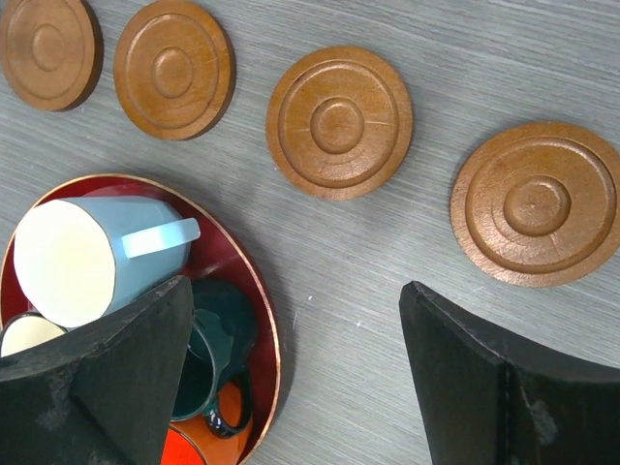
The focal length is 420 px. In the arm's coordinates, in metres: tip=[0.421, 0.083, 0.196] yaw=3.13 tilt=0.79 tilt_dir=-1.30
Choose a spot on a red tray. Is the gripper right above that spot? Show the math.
Red tray: at (219, 259)
Spot straight below the gripper: (363, 234)
Gap right in the picture ≈ -0.121 m
Gap up in the picture ≈ -0.025 m
Picture right, in the arm's axes = (cos(yaw), sin(yaw)) = (cos(3.13), sin(3.13)) = (-1.000, 0.012)
Picture up, in the arm's axes = (-sin(yaw), cos(yaw)) = (-0.012, -1.000)
Move = gap right × picture right + gap up × picture up = -0.121 × (-1.000, 0.012) + (-0.025) × (-0.012, -1.000) = (0.121, 0.024) m
New position = tip + move = (0.421, 0.083) + (0.121, 0.024) = (0.542, 0.107) m
Length of the move = √(0.121² + 0.024²) = 0.123 m
Lined up (within 0.02 m)? 0.123 ≥ 0.02, so no
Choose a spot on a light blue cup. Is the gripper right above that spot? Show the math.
Light blue cup: at (102, 246)
Spot straight below the gripper: (363, 234)
Gap right in the picture ≈ -0.144 m
Gap up in the picture ≈ -0.001 m
Picture right, in the arm's axes = (cos(yaw), sin(yaw)) = (cos(3.13), sin(3.13)) = (-1.000, 0.012)
Picture up, in the arm's axes = (-sin(yaw), cos(yaw)) = (-0.012, -1.000)
Move = gap right × picture right + gap up × picture up = -0.144 × (-1.000, 0.012) + (-0.001) × (-0.012, -1.000) = (0.144, -0.001) m
New position = tip + move = (0.421, 0.083) + (0.144, -0.001) = (0.565, 0.082) m
Length of the move = √(0.144² + (-0.001)²) = 0.144 m
Lined up (within 0.02 m)? 0.144 ≥ 0.02, so no
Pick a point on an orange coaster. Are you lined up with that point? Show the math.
Orange coaster: at (338, 116)
Spot straight below the gripper: (363, 234)
Gap right in the picture ≈ -0.018 m
Gap up in the picture ≈ 0.087 m
Picture right, in the arm's axes = (cos(yaw), sin(yaw)) = (cos(3.13), sin(3.13)) = (-1.000, 0.012)
Picture up, in the arm's axes = (-sin(yaw), cos(yaw)) = (-0.012, -1.000)
Move = gap right × picture right + gap up × picture up = -0.018 × (-1.000, 0.012) + 0.087 × (-0.012, -1.000) = (0.017, -0.087) m
New position = tip + move = (0.421, 0.083) + (0.017, -0.087) = (0.438, -0.004) m
Length of the move = √(0.017² + (-0.087)²) = 0.089 m
Lined up (within 0.02 m)? 0.089 ≥ 0.02, so no
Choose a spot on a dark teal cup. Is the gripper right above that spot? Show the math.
Dark teal cup: at (225, 322)
Spot straight below the gripper: (363, 234)
Gap right in the picture ≈ -0.090 m
Gap up in the picture ≈ -0.061 m
Picture right, in the arm's axes = (cos(yaw), sin(yaw)) = (cos(3.13), sin(3.13)) = (-1.000, 0.012)
Picture up, in the arm's axes = (-sin(yaw), cos(yaw)) = (-0.012, -1.000)
Move = gap right × picture right + gap up × picture up = -0.090 × (-1.000, 0.012) + (-0.061) × (-0.012, -1.000) = (0.091, 0.060) m
New position = tip + move = (0.421, 0.083) + (0.091, 0.060) = (0.512, 0.143) m
Length of the move = √(0.091² + 0.060²) = 0.109 m
Lined up (within 0.02 m)? 0.109 ≥ 0.02, so no
